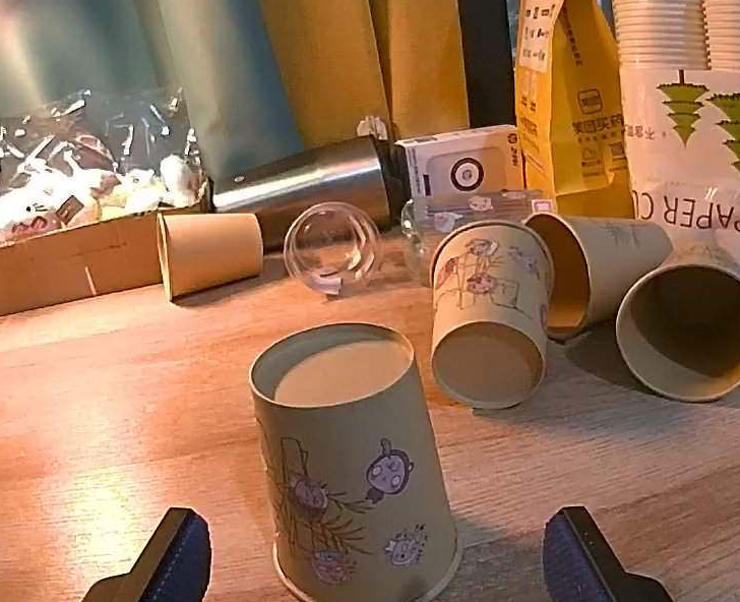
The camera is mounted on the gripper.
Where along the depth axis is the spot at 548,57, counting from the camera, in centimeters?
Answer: Its depth is about 43.3 centimeters.
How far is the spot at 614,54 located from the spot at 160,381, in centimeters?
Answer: Just about 40.0 centimeters.
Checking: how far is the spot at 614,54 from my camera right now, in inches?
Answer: About 16.9 inches.
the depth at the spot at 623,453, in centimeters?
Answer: It's about 25.4 centimeters away.
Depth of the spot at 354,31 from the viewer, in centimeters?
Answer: Its depth is about 52.7 centimeters.
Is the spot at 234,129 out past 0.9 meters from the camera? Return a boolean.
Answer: False
